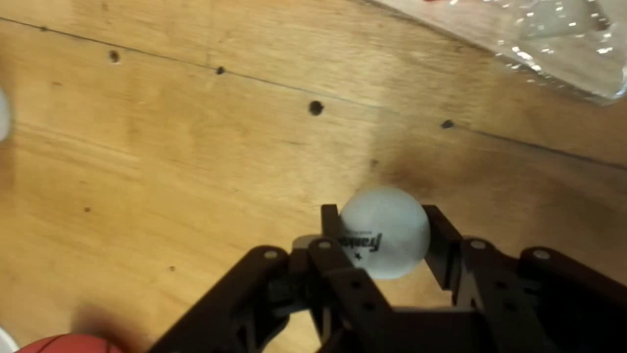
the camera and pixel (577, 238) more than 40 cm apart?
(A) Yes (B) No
(B) No
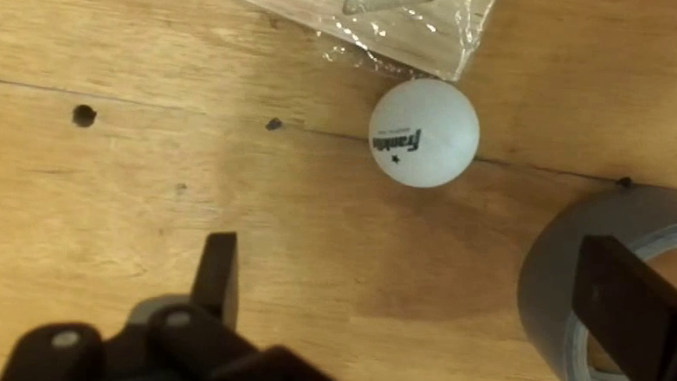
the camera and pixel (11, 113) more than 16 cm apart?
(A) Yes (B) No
(A) Yes
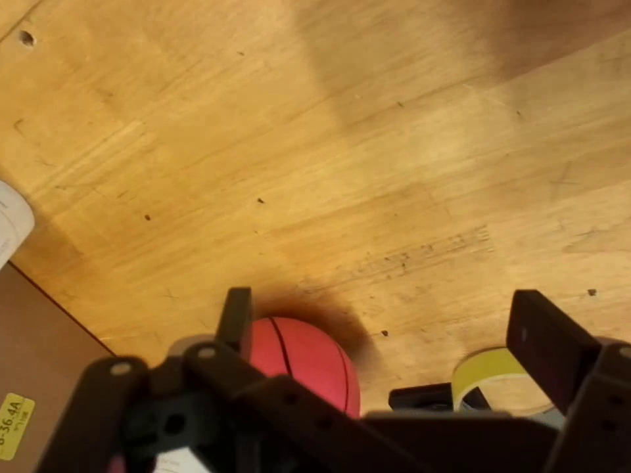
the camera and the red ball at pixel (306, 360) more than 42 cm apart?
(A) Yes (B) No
(B) No
